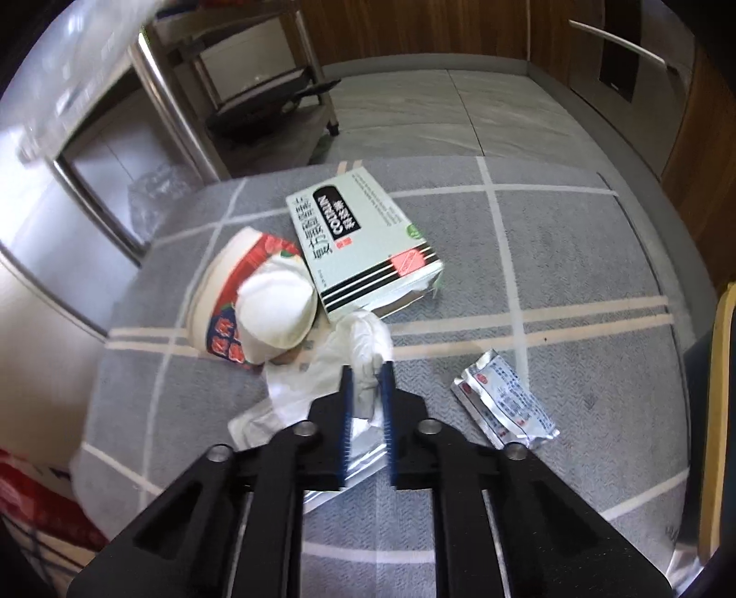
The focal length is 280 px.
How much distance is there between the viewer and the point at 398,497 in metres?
0.114

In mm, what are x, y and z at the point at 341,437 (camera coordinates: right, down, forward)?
(-8, 40, 77)

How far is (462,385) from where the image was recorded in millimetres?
133

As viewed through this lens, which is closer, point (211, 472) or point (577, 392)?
point (211, 472)

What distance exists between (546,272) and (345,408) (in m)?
0.151

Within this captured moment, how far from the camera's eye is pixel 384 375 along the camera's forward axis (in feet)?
0.359

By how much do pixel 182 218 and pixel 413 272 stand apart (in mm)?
282

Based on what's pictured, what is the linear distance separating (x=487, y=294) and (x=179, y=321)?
0.229 m

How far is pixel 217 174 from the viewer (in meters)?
0.286

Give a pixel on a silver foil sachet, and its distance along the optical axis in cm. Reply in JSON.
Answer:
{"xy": [502, 405], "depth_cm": 11.7}

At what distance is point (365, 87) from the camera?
0.979m

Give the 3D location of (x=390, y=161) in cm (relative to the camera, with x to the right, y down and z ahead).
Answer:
(2.0, -13.3, 24.1)

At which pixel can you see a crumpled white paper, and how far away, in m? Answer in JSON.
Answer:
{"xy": [363, 336], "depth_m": 0.128}

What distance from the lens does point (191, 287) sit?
0.685 ft

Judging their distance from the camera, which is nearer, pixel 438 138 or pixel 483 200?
pixel 483 200

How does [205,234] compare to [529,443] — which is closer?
[529,443]

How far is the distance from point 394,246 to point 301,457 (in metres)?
0.128

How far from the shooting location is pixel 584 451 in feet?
0.330

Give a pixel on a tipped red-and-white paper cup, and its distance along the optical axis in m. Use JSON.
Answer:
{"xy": [229, 295], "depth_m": 0.166}

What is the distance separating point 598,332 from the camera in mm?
130

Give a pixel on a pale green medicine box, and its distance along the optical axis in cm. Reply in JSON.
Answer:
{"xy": [363, 244], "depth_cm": 17.1}
